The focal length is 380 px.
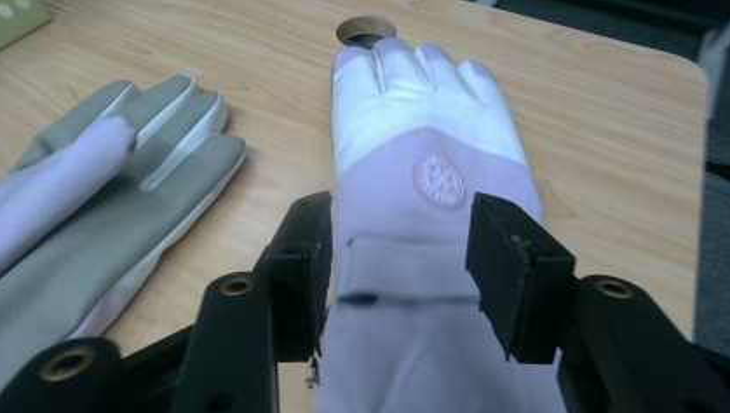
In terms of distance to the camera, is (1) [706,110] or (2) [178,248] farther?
(1) [706,110]

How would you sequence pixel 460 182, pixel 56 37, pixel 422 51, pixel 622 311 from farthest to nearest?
pixel 56 37, pixel 422 51, pixel 460 182, pixel 622 311

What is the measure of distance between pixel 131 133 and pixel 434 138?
14.4 cm

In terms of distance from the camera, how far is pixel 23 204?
6.37 inches

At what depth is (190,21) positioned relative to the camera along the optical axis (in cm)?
32.3

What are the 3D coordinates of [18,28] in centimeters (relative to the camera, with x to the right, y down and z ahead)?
(-28.0, -14.4, 30.4)

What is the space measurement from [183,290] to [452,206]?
139 mm

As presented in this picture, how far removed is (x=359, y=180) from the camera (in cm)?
18.8

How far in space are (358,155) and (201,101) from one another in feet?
0.377

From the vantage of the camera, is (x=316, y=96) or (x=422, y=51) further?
(x=316, y=96)

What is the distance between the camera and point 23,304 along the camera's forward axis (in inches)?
6.17

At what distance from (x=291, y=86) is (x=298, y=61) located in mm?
29

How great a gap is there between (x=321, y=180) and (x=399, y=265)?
3.46 inches

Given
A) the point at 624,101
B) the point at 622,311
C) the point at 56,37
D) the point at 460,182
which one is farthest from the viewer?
the point at 56,37

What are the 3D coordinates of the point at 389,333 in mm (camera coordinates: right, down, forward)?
(10, 51, 151)

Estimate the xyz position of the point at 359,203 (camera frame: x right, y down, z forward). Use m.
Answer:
(-0.003, -0.002, 0.181)

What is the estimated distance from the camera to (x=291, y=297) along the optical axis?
0.075m

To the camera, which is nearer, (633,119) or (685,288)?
(685,288)

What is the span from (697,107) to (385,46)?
22.0 cm

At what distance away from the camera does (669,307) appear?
7.23 inches

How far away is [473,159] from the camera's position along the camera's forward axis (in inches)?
7.65

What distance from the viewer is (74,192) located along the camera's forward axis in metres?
0.166

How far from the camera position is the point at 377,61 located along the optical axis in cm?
24.0
